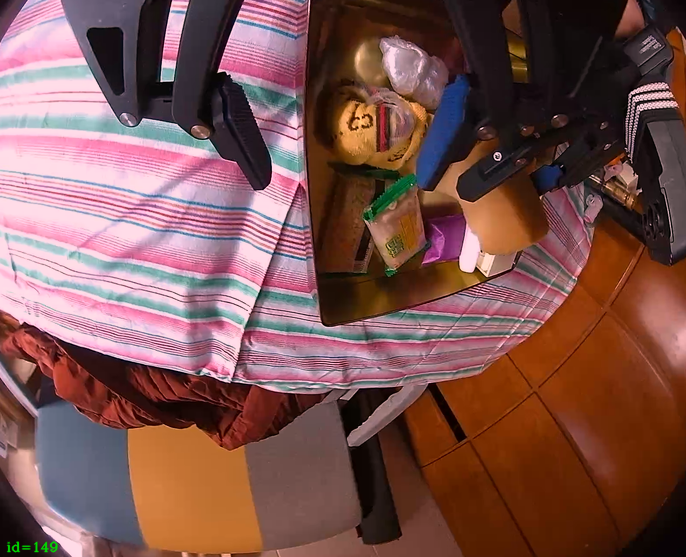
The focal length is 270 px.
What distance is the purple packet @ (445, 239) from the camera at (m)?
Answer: 0.267 m.
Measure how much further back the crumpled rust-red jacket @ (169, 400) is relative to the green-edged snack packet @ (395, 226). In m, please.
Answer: 0.132 m.
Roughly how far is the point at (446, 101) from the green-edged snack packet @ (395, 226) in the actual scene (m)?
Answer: 0.149 m.
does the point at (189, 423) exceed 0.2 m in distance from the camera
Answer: Yes.
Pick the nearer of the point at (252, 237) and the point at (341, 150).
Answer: The point at (341, 150).
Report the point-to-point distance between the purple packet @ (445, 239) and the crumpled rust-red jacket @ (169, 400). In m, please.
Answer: 0.485 m.
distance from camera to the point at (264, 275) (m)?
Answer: 0.250 m.
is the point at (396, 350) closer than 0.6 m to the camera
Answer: Yes.
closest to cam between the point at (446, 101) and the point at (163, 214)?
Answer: The point at (446, 101).
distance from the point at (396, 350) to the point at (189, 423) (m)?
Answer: 0.414 m.
